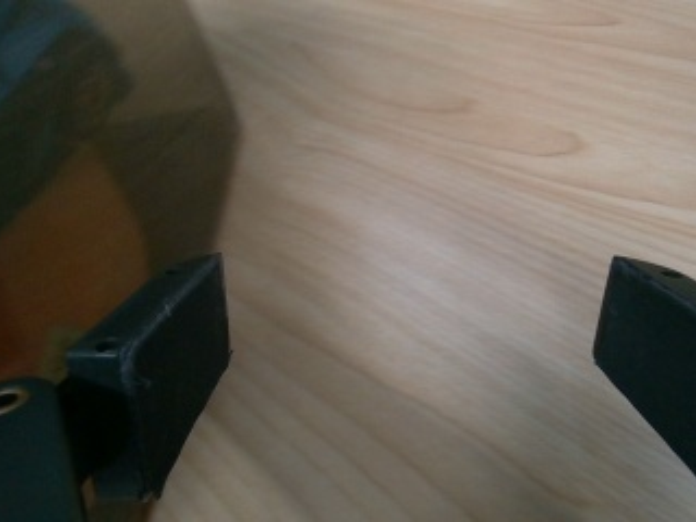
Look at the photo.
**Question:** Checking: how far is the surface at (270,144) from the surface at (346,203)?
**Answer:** Best guess: 4.8 cm.

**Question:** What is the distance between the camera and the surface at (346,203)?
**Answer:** About 16.3 cm from the camera.

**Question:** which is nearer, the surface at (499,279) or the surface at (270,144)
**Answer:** It's the surface at (499,279).

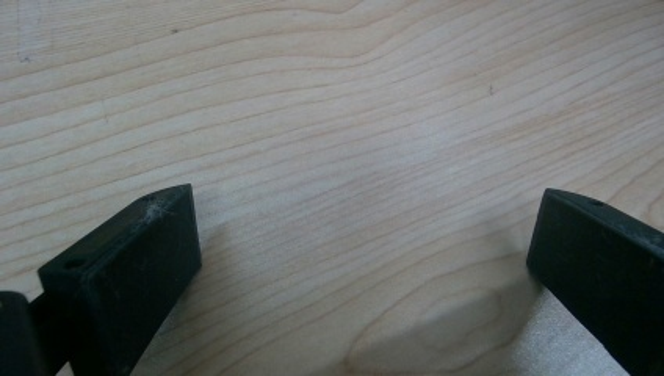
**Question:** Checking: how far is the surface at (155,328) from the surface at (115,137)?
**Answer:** Best guess: 7.5 cm.

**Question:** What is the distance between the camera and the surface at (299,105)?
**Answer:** About 12.0 cm from the camera.

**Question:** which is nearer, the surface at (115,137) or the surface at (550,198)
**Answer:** It's the surface at (550,198).

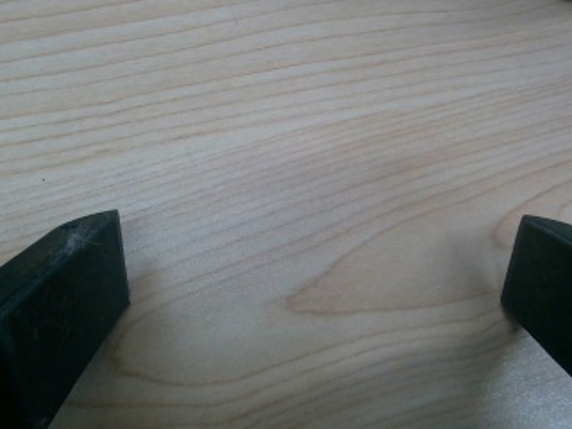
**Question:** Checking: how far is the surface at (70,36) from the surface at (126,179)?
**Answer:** Best guess: 6.5 cm.

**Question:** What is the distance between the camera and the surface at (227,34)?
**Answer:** About 13.6 cm from the camera.

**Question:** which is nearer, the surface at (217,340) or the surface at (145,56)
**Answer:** It's the surface at (217,340).

